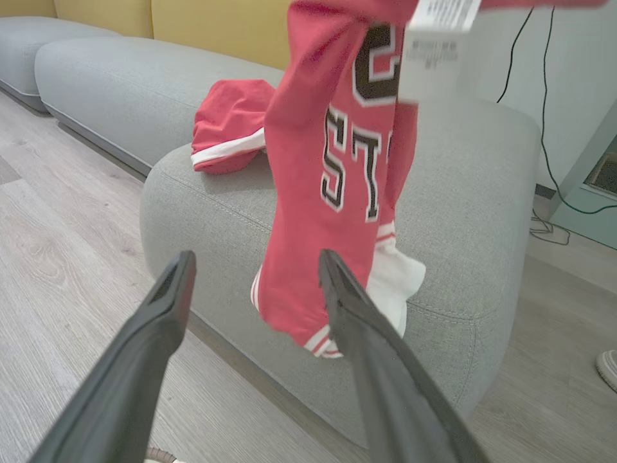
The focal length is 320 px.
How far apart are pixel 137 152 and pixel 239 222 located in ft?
2.43

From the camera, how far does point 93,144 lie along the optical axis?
4.086ft

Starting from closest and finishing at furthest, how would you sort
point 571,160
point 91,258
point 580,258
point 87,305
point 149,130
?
point 87,305, point 91,258, point 149,130, point 580,258, point 571,160

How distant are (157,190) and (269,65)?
983 millimetres

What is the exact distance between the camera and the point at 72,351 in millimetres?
555

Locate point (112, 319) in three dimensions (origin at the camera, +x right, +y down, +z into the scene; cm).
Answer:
(-41.7, 19.0, 62.3)

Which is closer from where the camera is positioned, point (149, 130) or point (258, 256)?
point (258, 256)

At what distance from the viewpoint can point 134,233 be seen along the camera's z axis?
33.35 inches

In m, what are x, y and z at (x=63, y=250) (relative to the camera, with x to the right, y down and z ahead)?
(-0.648, 0.052, 0.747)

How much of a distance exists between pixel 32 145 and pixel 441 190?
1554 mm

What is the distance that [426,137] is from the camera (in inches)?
25.87

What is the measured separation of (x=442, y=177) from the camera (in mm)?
522

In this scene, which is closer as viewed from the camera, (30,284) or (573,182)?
(30,284)

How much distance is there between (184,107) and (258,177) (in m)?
0.47

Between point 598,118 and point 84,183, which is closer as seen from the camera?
point 84,183

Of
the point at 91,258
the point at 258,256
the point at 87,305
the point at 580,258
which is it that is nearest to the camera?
the point at 258,256

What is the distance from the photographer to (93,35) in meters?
1.36

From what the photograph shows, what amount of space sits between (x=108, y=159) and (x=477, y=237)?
4.225ft

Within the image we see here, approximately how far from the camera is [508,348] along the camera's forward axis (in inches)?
30.44

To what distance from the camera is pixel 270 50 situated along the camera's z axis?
1.23 meters

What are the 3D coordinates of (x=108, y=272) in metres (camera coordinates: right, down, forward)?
(-0.493, 0.102, 0.720)

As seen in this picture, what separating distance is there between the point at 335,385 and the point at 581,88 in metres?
1.41

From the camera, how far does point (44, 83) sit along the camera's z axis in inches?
46.75
